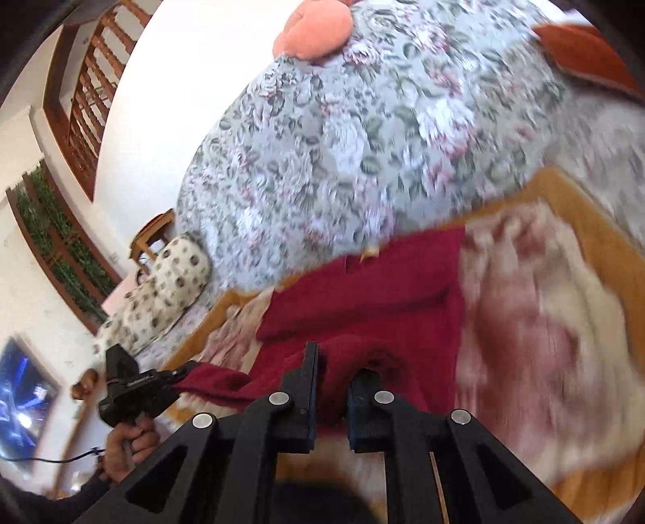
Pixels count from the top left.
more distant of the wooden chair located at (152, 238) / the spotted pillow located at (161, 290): the wooden chair
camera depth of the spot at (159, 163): 102.6 centimetres
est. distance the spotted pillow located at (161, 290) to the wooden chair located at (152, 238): 67.9 centimetres
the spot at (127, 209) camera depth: 137.3 centimetres
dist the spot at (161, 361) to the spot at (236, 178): 61.5 centimetres
